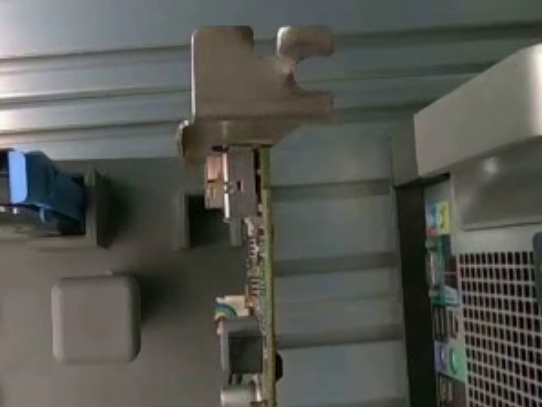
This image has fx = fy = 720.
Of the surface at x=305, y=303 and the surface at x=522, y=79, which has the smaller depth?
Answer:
surface at x=522, y=79
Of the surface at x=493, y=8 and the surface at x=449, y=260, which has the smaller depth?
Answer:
surface at x=449, y=260
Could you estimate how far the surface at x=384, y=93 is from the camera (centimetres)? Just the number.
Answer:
40.3
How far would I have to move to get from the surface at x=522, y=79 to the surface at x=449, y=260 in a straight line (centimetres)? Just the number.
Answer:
12.9
